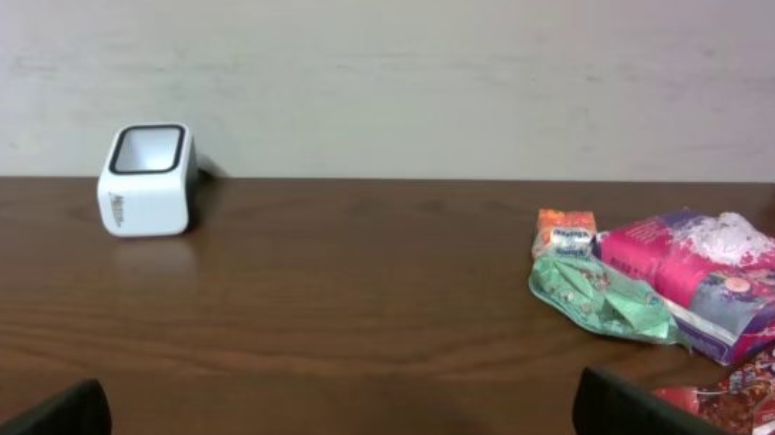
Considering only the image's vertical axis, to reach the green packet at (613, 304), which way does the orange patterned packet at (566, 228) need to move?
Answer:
Down
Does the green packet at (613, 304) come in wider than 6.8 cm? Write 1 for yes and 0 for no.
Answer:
0
